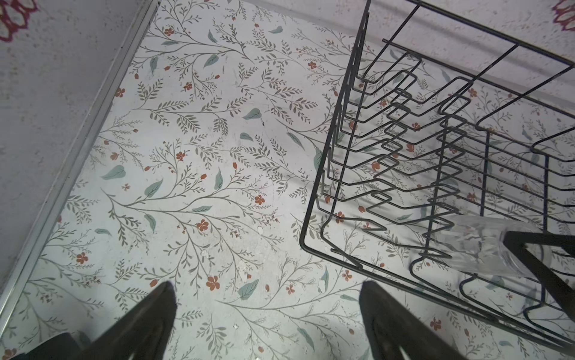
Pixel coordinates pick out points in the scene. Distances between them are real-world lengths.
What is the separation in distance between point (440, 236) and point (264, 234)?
27.8cm

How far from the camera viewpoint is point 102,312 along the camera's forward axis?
263 mm

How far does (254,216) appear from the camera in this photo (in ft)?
1.001

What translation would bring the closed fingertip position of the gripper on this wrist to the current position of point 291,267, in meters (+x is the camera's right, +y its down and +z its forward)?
(0.032, 0.072, 0.201)

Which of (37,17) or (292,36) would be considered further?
(292,36)

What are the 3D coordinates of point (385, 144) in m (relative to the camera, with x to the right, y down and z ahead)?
(0.201, -0.055, 0.348)

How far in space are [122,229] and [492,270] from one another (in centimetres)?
47.3

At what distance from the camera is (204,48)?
0.357m

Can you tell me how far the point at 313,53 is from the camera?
37.5 cm

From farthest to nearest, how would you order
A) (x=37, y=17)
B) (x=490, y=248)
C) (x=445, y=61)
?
(x=445, y=61)
(x=37, y=17)
(x=490, y=248)

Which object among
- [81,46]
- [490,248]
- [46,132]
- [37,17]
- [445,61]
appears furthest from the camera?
[445,61]

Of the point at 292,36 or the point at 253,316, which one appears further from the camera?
the point at 292,36

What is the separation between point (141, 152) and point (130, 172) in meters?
0.032

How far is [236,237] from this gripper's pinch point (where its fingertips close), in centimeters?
21.1

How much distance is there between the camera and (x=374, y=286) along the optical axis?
0.259ft

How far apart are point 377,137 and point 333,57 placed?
0.163 metres

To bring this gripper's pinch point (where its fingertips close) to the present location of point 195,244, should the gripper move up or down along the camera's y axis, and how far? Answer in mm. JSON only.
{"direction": "down", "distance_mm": 37}

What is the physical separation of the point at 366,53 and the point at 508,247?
1.133ft

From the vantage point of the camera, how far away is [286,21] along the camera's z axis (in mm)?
385

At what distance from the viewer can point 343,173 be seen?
30.9 cm

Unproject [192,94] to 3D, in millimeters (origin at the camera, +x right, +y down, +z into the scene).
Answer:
(-131, -131, 337)

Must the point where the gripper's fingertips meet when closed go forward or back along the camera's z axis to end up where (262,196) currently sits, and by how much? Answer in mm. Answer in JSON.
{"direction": "forward", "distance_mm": 219}

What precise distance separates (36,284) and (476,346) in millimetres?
616

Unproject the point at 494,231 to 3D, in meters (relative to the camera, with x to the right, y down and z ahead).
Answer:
(0.260, 0.058, 0.233)

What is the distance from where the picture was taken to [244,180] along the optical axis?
0.315m

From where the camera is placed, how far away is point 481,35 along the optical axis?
0.373 metres

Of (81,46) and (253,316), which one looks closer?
(253,316)
